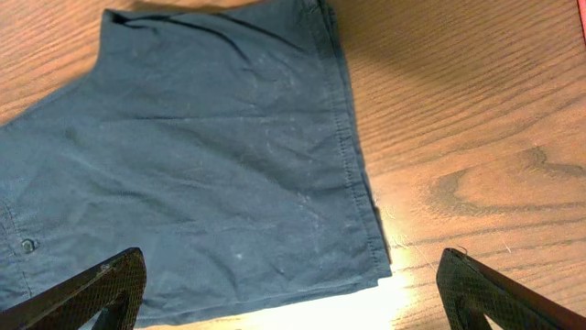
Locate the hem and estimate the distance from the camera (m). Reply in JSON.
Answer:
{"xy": [356, 171], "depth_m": 0.275}

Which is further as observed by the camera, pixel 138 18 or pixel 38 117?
pixel 38 117

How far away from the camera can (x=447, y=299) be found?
90mm

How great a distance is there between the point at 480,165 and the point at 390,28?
0.14 meters

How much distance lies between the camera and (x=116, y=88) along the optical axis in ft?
1.05

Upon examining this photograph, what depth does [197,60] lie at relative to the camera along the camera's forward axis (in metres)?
0.30

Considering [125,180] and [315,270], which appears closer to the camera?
[315,270]

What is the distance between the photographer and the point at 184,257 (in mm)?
320

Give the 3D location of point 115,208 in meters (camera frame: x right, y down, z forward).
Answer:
(-0.197, 0.051, 0.333)

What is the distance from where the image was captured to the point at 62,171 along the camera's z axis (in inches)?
13.57

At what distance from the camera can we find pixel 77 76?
329 mm

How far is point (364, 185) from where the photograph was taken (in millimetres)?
275

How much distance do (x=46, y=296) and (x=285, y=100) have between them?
242 mm

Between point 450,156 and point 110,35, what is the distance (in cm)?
36.2

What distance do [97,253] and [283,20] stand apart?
33.0cm

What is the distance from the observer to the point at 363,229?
0.912 feet

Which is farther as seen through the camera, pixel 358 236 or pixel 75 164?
pixel 75 164

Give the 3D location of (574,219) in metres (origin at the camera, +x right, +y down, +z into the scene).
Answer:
(0.234, 0.046, 0.243)
